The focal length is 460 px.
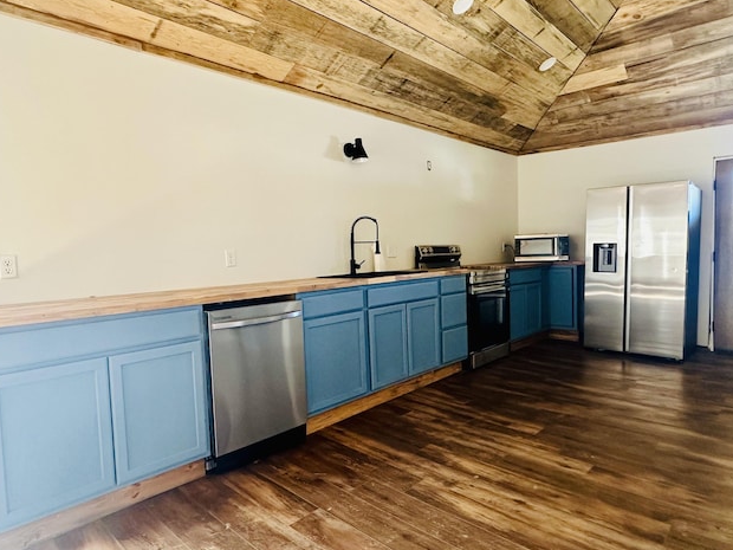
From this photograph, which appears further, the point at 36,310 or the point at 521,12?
the point at 521,12

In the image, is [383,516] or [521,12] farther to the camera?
[521,12]

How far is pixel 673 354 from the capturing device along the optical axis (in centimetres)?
434

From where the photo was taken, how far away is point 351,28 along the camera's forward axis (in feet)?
9.81

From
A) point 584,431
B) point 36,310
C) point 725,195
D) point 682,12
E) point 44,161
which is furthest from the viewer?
point 725,195

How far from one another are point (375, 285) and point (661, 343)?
119 inches

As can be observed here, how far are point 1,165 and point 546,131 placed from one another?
5.17m

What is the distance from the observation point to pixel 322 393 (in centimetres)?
291

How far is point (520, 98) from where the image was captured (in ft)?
15.2

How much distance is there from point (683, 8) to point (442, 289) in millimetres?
2745

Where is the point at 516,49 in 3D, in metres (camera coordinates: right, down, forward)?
(1.22, -1.84, 3.74)

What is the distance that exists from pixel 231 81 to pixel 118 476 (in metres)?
2.41

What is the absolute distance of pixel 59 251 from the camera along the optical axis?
7.58 feet

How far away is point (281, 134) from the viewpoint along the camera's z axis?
332cm

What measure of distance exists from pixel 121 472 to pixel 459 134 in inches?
172

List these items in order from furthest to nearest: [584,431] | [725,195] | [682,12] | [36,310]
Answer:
[725,195] > [682,12] > [584,431] > [36,310]

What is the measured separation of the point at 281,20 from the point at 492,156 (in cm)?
353

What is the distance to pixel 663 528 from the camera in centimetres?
186

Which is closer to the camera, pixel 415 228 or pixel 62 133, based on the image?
pixel 62 133

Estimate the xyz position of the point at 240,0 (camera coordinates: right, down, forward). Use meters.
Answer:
(-0.69, -1.50, 2.49)

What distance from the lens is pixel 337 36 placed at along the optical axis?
3.01m

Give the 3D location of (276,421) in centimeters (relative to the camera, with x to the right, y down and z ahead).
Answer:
(-52, 84, 261)

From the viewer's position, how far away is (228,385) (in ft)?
7.83
